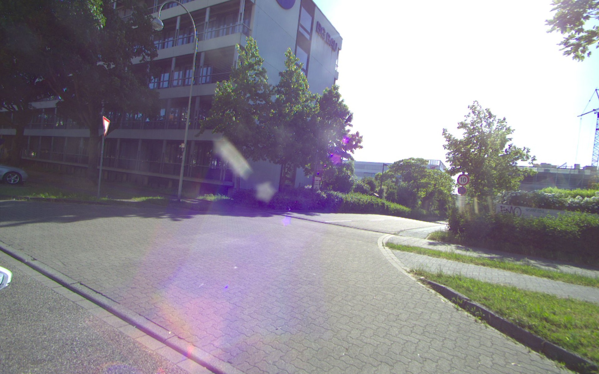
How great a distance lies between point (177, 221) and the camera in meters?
9.33

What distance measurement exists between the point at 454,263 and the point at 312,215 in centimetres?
1012

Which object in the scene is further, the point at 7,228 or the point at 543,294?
the point at 7,228

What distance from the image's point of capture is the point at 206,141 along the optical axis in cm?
2440

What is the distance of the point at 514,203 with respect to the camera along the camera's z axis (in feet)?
47.6

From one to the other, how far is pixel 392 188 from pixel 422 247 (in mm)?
41040

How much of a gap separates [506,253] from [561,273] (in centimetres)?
283

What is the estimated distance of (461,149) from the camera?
18.2m

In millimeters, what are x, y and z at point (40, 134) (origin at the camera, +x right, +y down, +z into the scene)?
(-34514, -7750, 40747)

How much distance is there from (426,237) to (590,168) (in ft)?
317

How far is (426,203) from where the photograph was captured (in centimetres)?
6864

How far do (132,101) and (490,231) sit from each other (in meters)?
16.9

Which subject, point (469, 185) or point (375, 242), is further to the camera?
point (469, 185)

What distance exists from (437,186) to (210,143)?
56883mm

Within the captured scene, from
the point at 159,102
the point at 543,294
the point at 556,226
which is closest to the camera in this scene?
the point at 543,294

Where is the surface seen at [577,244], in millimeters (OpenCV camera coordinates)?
(8543, 1475, 9521)

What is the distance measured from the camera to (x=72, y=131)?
36.1 m

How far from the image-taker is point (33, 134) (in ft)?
137

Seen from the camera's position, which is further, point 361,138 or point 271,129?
point 361,138

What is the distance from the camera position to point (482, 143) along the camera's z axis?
17277 millimetres

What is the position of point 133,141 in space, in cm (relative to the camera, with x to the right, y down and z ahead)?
(-1724, -535, 3177)

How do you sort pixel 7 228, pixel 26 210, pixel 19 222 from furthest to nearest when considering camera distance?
1. pixel 26 210
2. pixel 19 222
3. pixel 7 228

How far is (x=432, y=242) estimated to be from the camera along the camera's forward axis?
1049 centimetres
